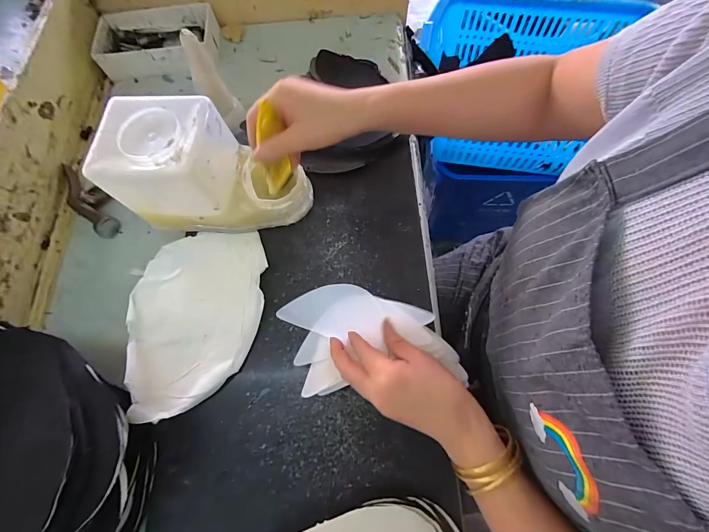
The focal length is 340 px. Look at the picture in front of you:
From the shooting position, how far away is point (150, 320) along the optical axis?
382 mm

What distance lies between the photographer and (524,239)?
266 millimetres

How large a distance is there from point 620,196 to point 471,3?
32.87 inches

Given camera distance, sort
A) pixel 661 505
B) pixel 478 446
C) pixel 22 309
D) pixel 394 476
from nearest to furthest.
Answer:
pixel 661 505 < pixel 478 446 < pixel 394 476 < pixel 22 309

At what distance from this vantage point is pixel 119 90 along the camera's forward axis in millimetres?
581

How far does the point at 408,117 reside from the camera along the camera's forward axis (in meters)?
0.323

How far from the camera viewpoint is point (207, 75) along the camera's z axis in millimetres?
425

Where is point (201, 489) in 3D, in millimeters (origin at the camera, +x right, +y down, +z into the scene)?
(-150, 220, 331)

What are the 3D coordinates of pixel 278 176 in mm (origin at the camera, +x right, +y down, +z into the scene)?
(-87, -102, 385)

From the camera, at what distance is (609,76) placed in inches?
9.61

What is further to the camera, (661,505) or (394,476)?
(394,476)

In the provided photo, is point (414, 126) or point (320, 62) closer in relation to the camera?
point (414, 126)

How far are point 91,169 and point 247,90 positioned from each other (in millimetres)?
302

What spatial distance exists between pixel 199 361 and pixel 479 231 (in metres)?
1.012

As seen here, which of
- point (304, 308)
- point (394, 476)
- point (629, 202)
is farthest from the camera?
point (304, 308)

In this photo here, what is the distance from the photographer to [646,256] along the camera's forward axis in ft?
0.582

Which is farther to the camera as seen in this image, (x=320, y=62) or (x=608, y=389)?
(x=320, y=62)

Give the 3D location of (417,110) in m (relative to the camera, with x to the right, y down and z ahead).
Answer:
(0.060, -0.147, 0.318)

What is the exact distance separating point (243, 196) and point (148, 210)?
0.103 meters

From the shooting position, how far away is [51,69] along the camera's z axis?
484 millimetres

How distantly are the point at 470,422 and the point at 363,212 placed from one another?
10.30 inches

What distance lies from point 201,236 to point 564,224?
39.0 centimetres

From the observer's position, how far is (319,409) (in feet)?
1.147
